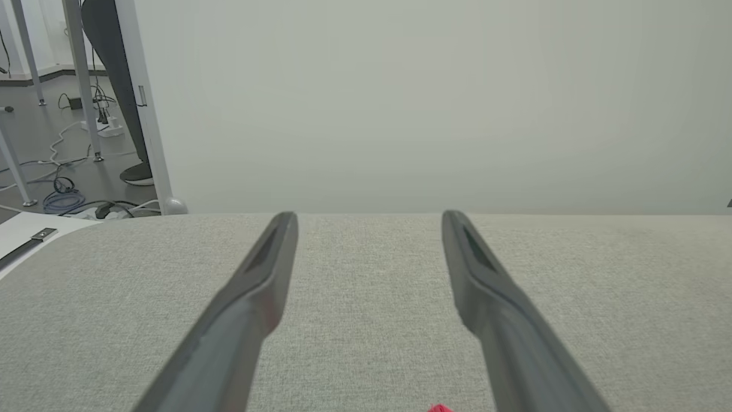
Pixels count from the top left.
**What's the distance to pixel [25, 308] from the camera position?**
30.1 centimeters

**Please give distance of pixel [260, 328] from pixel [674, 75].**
81.2 centimeters

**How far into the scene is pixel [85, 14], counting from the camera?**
97.8 centimeters

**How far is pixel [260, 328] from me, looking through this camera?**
7.8 centimeters

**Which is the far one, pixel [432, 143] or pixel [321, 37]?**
pixel [432, 143]

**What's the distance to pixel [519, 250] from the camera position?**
40.2 centimeters

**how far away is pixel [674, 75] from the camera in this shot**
61.8 centimeters

